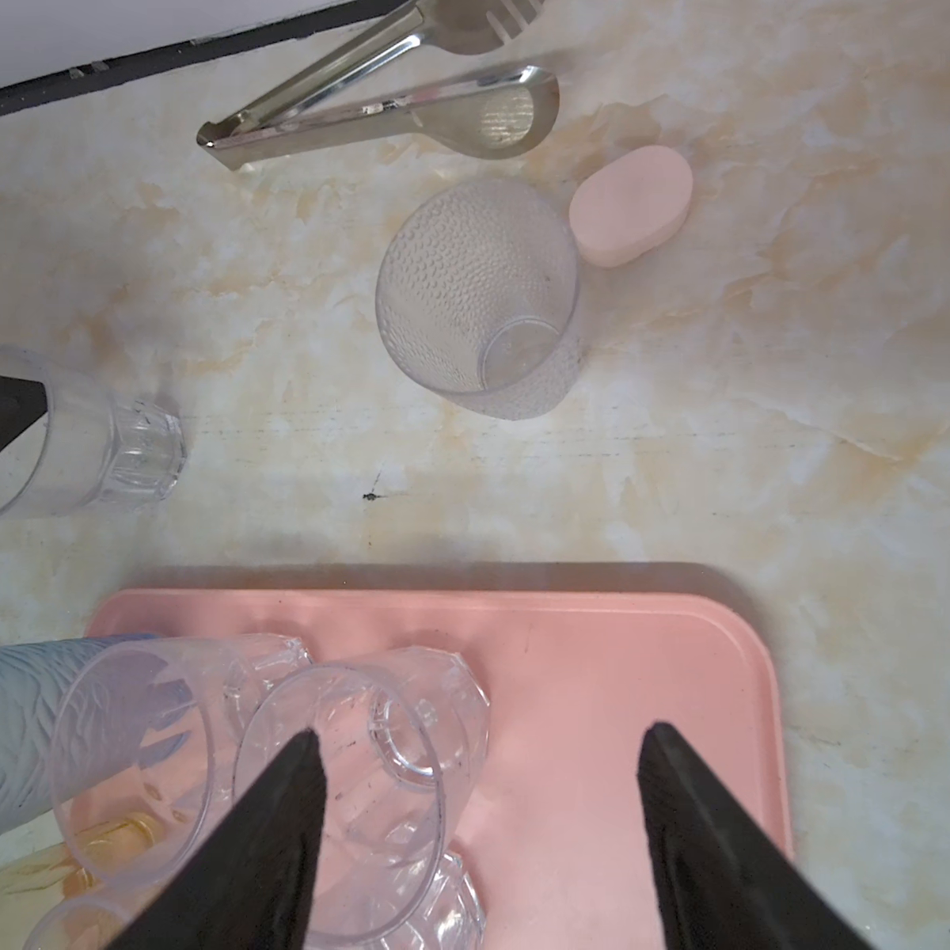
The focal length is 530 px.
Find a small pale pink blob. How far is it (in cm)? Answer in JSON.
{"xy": [631, 203], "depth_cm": 25.3}
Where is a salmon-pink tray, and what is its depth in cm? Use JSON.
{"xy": [589, 664], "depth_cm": 24.9}
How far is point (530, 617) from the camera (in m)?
0.260
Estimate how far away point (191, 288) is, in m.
0.358
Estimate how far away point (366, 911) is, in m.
0.181
